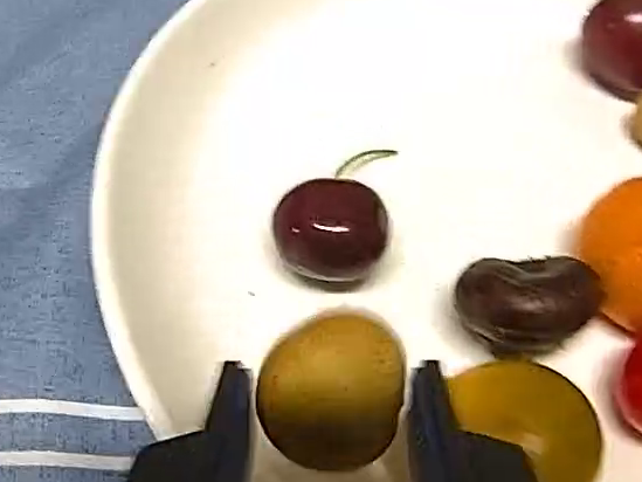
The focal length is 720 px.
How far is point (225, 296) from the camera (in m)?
0.179
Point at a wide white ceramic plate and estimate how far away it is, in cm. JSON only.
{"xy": [454, 1], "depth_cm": 25.5}
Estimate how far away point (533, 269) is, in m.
0.165
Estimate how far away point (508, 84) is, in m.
0.245
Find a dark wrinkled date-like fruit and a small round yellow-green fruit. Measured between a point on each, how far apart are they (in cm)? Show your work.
Dark wrinkled date-like fruit: at (523, 303), depth: about 15.9 cm
Small round yellow-green fruit: at (331, 396), depth: about 11.0 cm
Offset across the image: about 4.5 cm
Depth offset = 15.9 - 11.0 = 4.9 cm
Total distance = sqrt(offset across the image^2 + depth offset^2) = sqrt(4.5^2 + 4.9^2) = 6.7 cm
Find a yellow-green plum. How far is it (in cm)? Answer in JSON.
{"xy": [542, 422], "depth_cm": 13.1}
